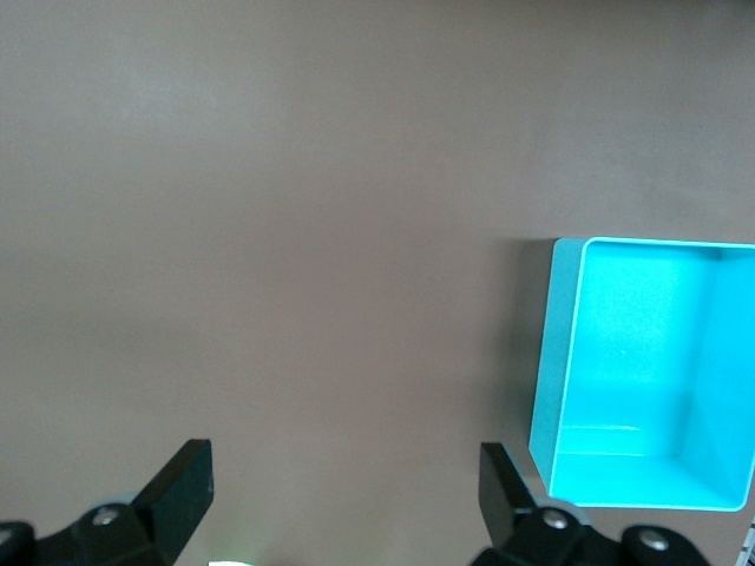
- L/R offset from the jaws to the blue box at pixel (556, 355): Right by 22.7 cm.
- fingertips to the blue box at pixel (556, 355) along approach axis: 38.0 cm.
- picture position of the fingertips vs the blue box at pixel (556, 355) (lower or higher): Lower.
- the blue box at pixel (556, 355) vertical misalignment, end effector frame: Down by 7.1 cm.
